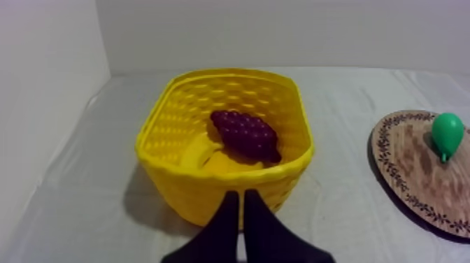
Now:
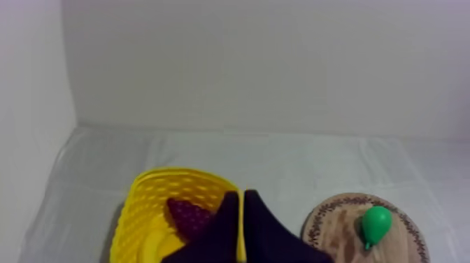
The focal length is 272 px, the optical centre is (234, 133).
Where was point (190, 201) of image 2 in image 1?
[238, 111]
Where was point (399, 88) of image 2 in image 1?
[439, 14]
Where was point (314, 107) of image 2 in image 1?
[358, 35]
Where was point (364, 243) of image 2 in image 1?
[440, 156]
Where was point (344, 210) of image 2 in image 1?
[409, 125]
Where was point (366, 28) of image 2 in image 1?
out of view
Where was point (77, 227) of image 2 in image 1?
[104, 160]
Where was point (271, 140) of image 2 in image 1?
[318, 71]
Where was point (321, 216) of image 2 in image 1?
[387, 128]
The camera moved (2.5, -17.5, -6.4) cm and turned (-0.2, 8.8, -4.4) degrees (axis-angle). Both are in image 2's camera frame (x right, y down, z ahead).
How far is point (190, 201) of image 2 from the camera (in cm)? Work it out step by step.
Match in image 1: (238, 111)
Lens distortion: small
Without the rotation = (238, 111) rotated by (0.2, -8.8, 4.4) degrees = (198, 109)
Disparity in y = 109 - 201 = -92 px
Pixels from centre = 109 - 133 = -24 px
Depth = (focal length · move down - pixels from centre · move ahead) / disparity = (272 · (-17.5) - (-24) · (-6.4)) / (-92) = (-4760 - 153.6) / (-92) = -4913.6 / (-92) = 53.4 cm
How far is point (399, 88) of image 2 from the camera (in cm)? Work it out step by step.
Match in image 1: (439, 14)
Lens distortion: too large to triangulate
Depth by eye ≈ 74.2 cm
